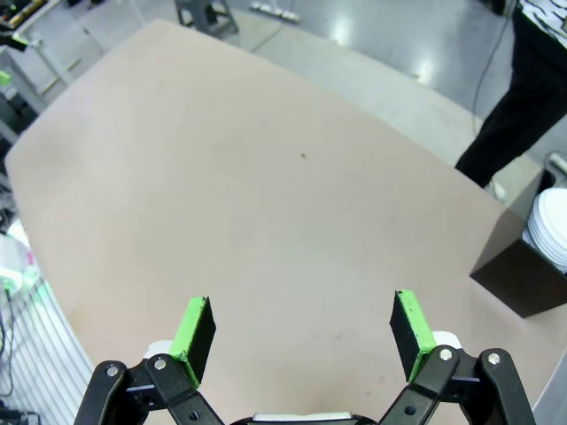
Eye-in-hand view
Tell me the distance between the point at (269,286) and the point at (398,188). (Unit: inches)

9.1 in

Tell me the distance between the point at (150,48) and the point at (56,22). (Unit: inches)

184.5 in

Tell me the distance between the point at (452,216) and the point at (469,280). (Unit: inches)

3.8 in

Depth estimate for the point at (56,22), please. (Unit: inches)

128.5 in

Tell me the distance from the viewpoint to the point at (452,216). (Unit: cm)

42.3 cm

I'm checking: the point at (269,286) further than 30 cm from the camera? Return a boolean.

True

